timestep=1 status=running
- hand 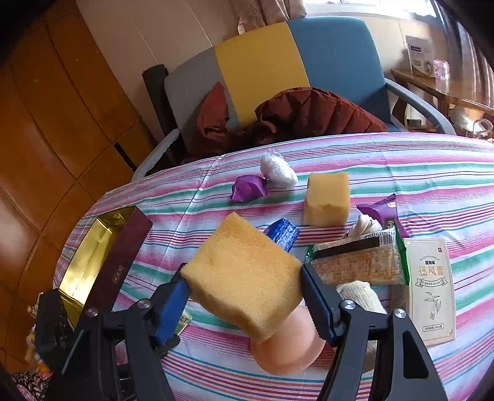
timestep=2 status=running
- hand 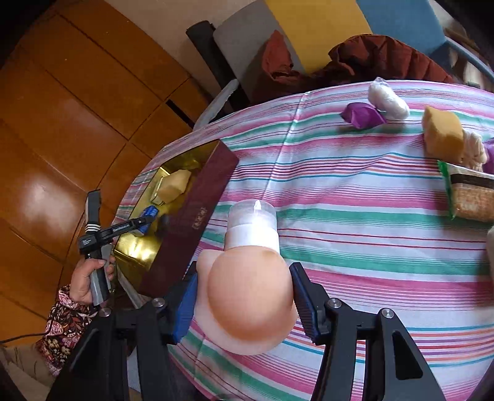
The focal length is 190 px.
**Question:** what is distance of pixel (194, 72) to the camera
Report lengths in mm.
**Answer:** The depth at pixel (194, 72) is 1136 mm.

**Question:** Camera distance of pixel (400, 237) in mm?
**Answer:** Along the camera's viewing axis, pixel (400, 237) is 126 mm out.

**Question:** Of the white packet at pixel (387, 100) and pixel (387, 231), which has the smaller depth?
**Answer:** From the camera's viewpoint, the closer of the white packet at pixel (387, 100) and pixel (387, 231) is pixel (387, 231).

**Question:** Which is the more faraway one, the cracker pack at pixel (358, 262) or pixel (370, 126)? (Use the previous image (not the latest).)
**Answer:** Of the cracker pack at pixel (358, 262) and pixel (370, 126), the more distant from the viewpoint is pixel (370, 126).

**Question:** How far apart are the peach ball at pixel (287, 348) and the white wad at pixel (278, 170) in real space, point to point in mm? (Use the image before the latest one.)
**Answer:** The peach ball at pixel (287, 348) and the white wad at pixel (278, 170) sit about 225 mm from each other.

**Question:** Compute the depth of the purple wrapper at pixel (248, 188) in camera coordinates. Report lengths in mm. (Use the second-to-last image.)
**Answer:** In camera coordinates, the purple wrapper at pixel (248, 188) has a depth of 272 mm.

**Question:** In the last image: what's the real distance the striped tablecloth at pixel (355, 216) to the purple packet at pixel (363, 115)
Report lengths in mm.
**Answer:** The striped tablecloth at pixel (355, 216) and the purple packet at pixel (363, 115) are 135 mm apart.

